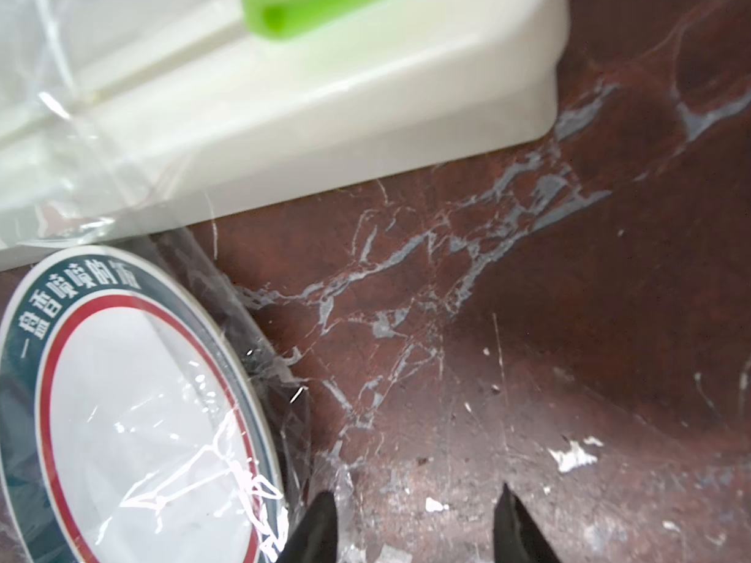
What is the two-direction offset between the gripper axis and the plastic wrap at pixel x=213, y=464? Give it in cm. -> left by 8.5 centimeters; down by 5.6 centimeters
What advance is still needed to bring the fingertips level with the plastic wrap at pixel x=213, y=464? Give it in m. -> 0.059 meters
